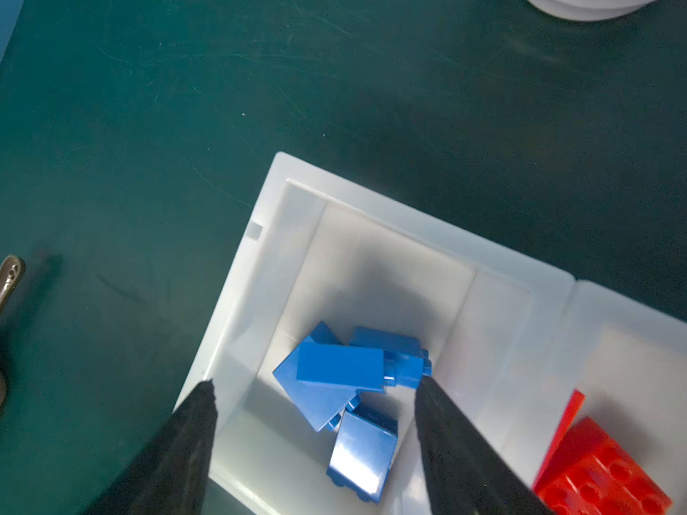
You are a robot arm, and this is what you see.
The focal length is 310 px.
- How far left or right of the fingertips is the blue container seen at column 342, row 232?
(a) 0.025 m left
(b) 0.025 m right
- b
